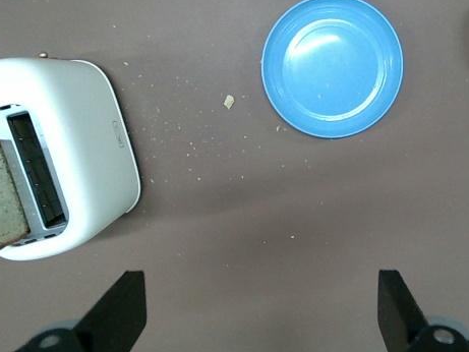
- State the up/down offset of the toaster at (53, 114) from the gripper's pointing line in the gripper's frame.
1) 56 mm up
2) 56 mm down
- 1) 56 mm up
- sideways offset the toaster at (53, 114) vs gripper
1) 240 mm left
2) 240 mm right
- 1) 240 mm left
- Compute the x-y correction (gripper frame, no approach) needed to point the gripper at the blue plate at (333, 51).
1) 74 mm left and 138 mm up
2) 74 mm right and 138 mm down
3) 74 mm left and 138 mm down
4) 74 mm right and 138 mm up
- 4) 74 mm right and 138 mm up
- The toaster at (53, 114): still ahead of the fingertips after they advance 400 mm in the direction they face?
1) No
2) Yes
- 1) No
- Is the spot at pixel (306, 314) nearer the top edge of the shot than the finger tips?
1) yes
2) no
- 2) no
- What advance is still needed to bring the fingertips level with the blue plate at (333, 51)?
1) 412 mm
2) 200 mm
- 1) 412 mm
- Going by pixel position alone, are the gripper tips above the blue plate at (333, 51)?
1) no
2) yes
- 1) no
